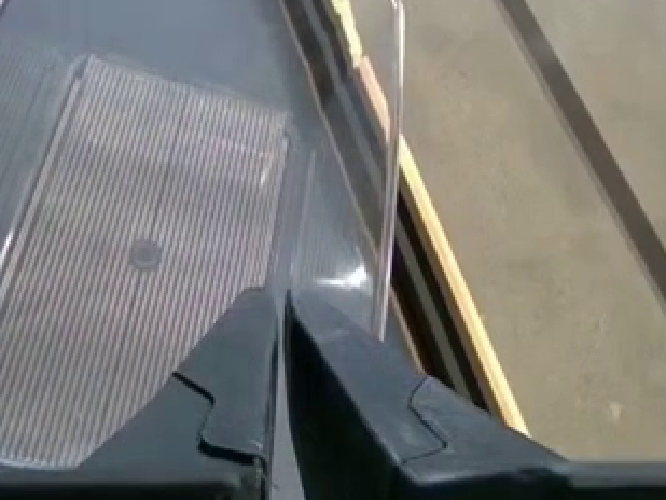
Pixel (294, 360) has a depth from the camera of 92 millimetres.
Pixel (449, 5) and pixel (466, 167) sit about 416 millimetres from each other.
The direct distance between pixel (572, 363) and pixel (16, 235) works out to 1187 millimetres.
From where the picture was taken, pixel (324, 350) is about 83 millimetres away.
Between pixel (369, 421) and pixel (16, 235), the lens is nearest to pixel (369, 421).
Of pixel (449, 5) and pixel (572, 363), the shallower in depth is pixel (572, 363).
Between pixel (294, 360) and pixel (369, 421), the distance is 26 millimetres.
